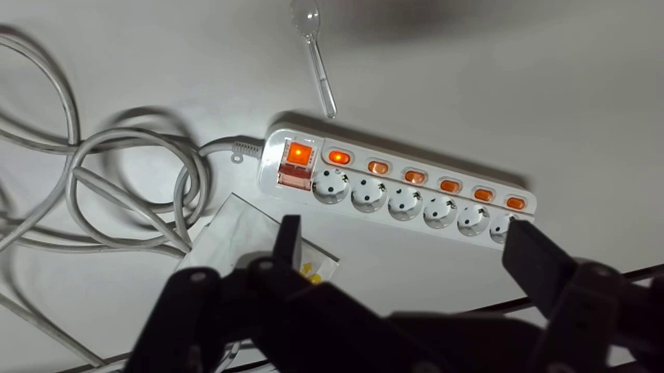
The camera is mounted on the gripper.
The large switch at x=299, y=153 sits 37.7 centimeters from the camera.
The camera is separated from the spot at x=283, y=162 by 37.8 centimeters.
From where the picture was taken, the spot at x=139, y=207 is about 38.4 centimeters away.
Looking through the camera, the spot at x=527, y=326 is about 9.4 centimeters away.
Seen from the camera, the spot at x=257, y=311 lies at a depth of 11.5 centimeters.
